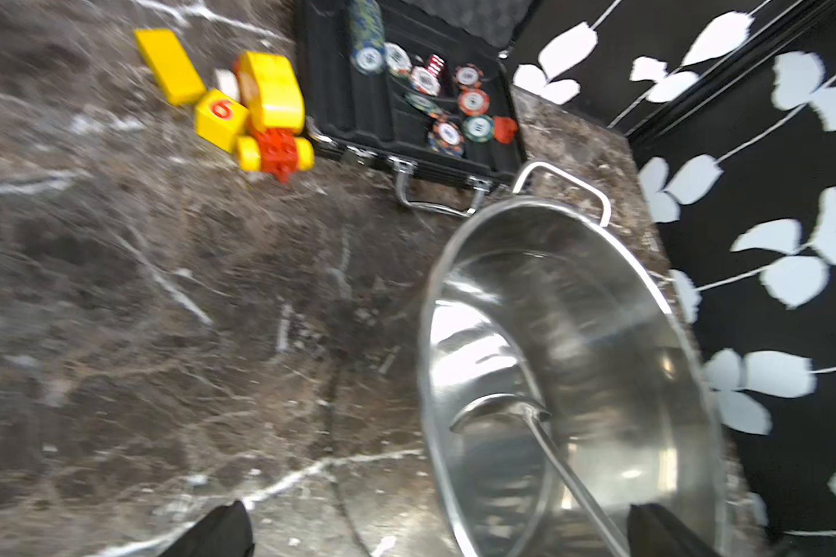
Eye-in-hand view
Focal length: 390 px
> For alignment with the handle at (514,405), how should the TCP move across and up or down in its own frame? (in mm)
Right: 80 mm / down: 189 mm.
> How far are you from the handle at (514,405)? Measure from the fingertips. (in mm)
~328 mm.
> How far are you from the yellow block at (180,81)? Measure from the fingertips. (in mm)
~391 mm.
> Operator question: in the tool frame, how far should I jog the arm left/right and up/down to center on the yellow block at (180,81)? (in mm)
Left: 217 mm / up: 91 mm.
